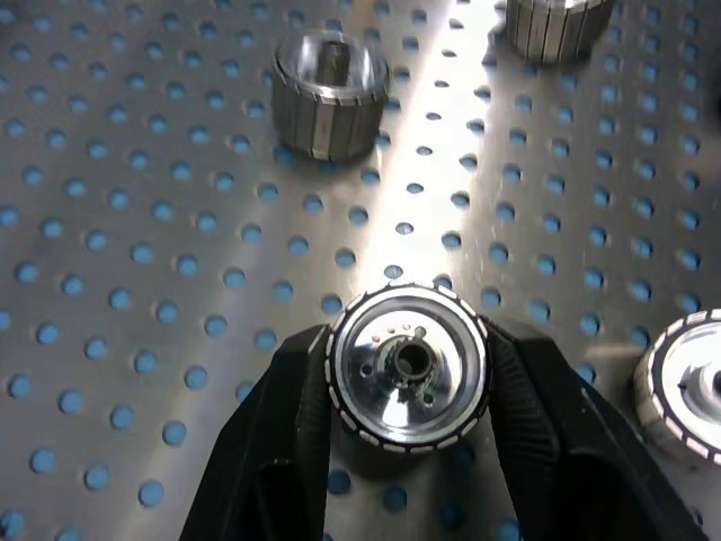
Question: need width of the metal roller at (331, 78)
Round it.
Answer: 4cm

